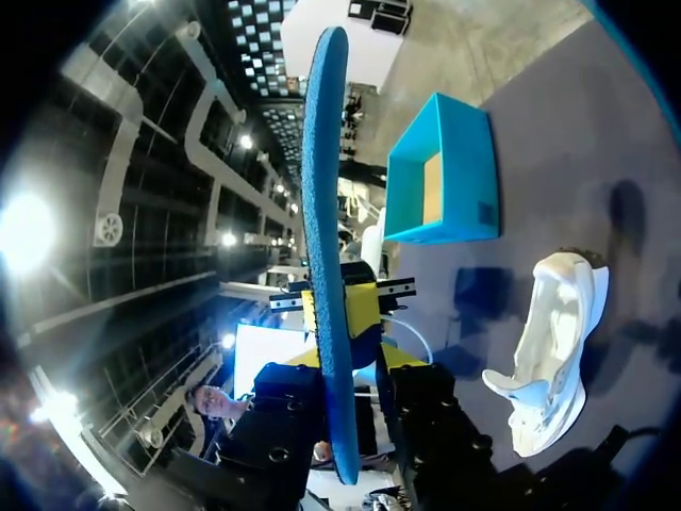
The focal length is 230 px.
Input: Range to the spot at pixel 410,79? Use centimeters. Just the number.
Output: 283.7
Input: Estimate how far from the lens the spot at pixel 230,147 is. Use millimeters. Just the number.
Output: 5255
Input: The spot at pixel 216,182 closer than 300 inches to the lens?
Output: Yep
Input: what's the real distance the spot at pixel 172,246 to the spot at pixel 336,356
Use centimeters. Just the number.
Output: 585.5
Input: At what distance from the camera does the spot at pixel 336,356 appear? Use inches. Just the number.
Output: 2.9
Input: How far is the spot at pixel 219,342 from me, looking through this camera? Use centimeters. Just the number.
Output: 566.9
